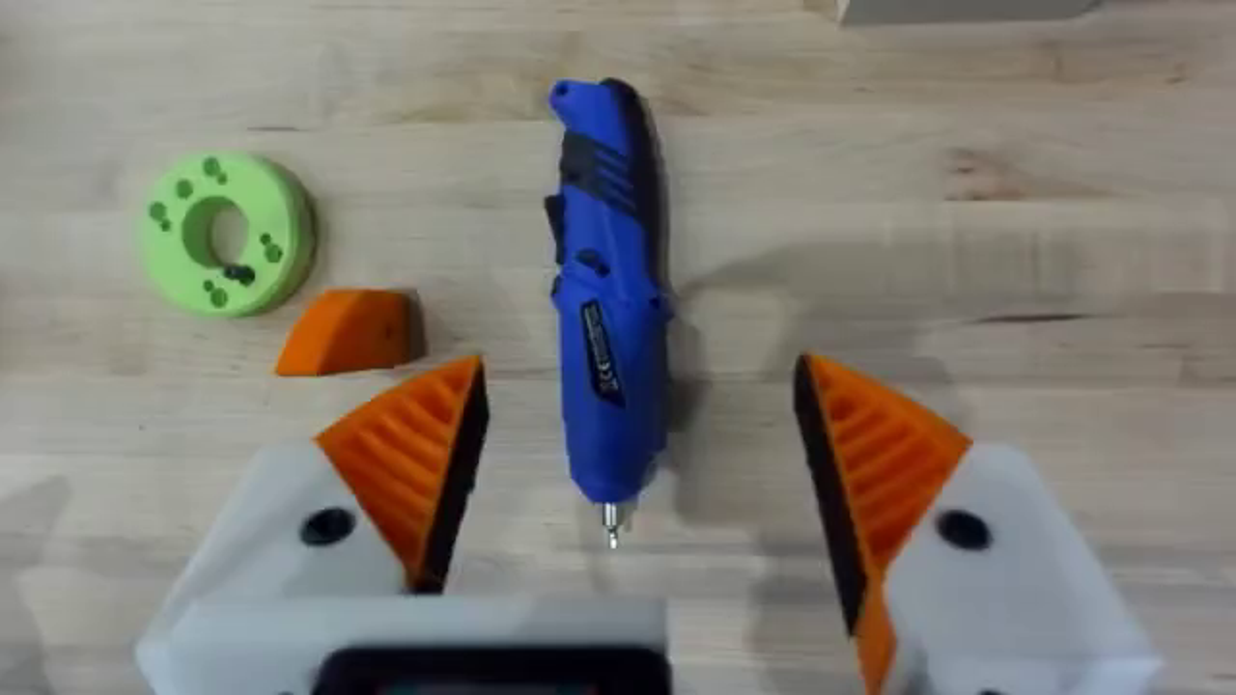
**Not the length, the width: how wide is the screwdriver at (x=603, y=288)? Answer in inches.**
2.1

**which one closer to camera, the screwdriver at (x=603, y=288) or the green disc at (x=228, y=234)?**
screwdriver

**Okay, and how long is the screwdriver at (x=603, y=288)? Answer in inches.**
8.4

